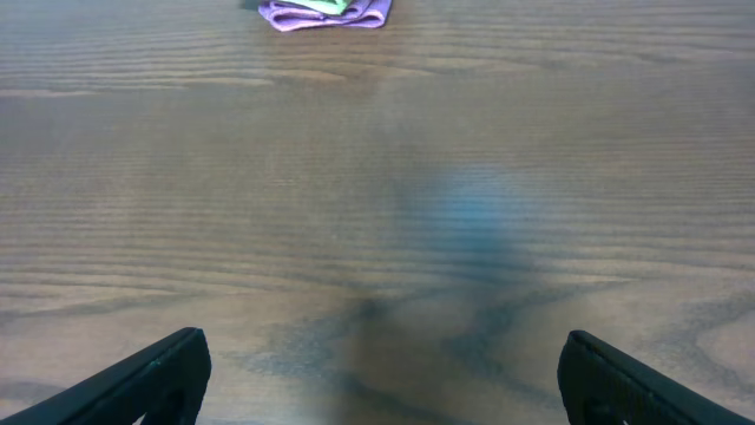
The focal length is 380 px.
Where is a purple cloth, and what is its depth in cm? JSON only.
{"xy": [289, 17], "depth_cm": 34.2}
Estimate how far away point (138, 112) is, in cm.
30.9
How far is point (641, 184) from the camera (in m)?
0.248
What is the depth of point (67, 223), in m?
0.259
